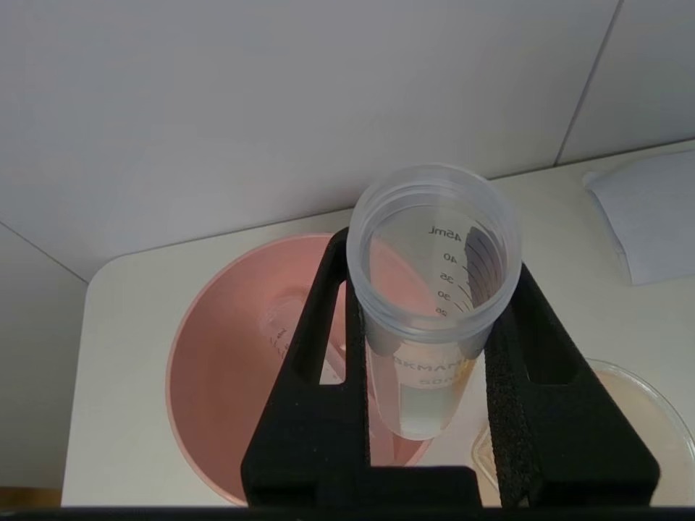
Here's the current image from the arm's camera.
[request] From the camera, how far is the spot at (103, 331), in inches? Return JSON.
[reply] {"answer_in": 13.8}
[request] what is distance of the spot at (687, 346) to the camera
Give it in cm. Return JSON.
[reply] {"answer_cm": 29.2}
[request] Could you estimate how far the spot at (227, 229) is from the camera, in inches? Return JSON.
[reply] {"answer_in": 14.6}
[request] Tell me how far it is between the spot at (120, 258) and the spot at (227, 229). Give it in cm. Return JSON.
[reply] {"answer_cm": 8.7}
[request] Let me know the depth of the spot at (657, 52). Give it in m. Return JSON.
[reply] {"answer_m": 0.286}
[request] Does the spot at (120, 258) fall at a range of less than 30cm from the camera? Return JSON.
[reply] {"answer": false}
